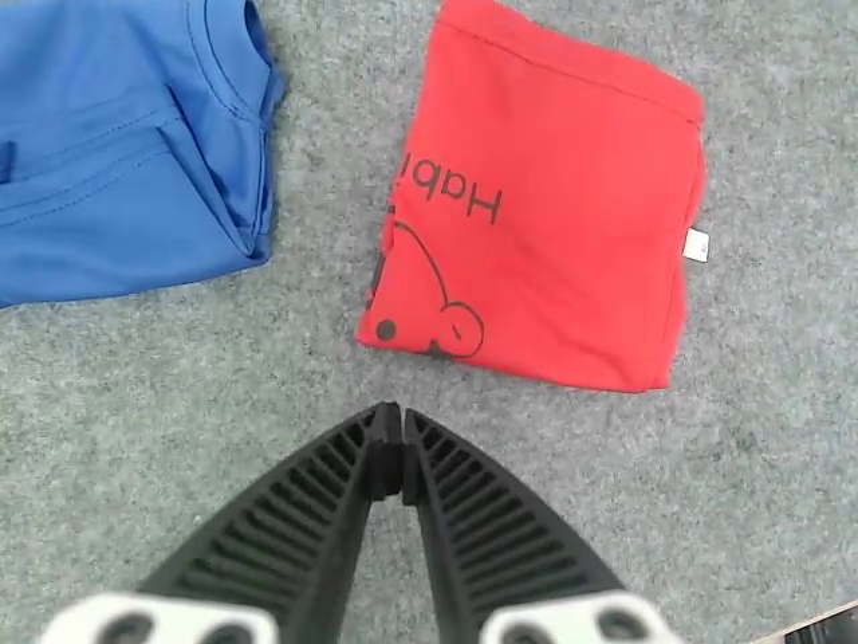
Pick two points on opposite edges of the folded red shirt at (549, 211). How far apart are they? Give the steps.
True size ≈ 16.2 cm
Edge pixels: (509, 372), (591, 44)
Apparent size = √((591 - 509)² + (372 - 44)²) = 338 px
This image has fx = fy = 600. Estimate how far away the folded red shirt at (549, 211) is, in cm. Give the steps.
Depth = focal length · true size / apparent size = 600 · 16.2 / 338 = 28.8 cm
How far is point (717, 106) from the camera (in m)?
0.342
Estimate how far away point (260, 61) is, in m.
0.258
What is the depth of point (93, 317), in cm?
26.4
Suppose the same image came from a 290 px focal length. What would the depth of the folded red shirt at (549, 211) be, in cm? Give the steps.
Depth = focal length · true size / apparent size = 290 · 16.2 / 338 = 13.9 cm
